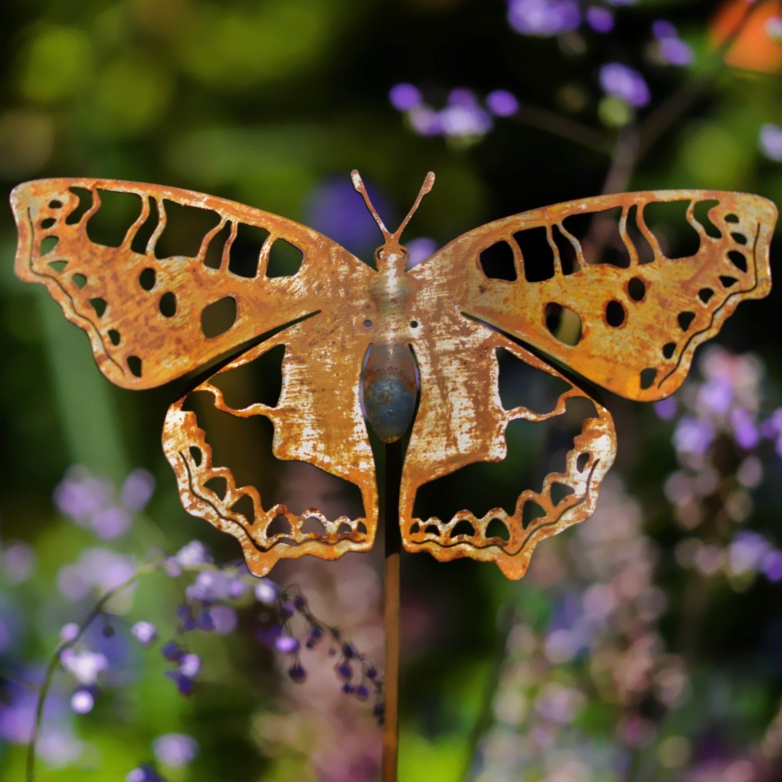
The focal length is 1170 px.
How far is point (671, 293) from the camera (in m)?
0.39
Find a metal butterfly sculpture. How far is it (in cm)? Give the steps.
Location: (394, 346)
Edge pixels: (16, 270), (761, 297)
Size in pixels = sqrt((761 - 16)^2 + (297 - 270)^2) = 745 px
Physical size ≈ 24.3 cm
Distance from the camera = focal length * physical size / size in pixels = 1170 * 24.3 / 745 = 38.2 cm
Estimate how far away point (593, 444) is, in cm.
38.3
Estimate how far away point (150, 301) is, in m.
0.38
